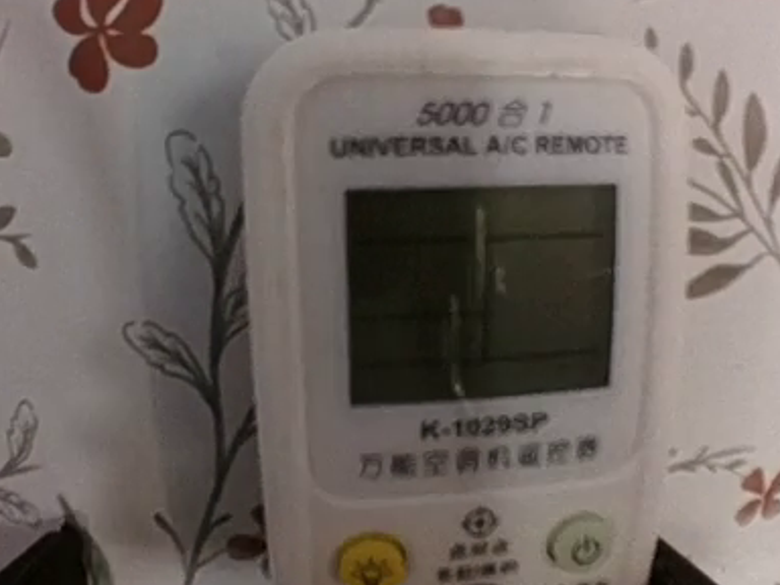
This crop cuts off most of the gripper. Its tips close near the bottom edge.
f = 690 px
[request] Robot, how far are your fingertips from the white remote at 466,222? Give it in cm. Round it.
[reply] The fingertips are 6 cm from the white remote at 466,222.
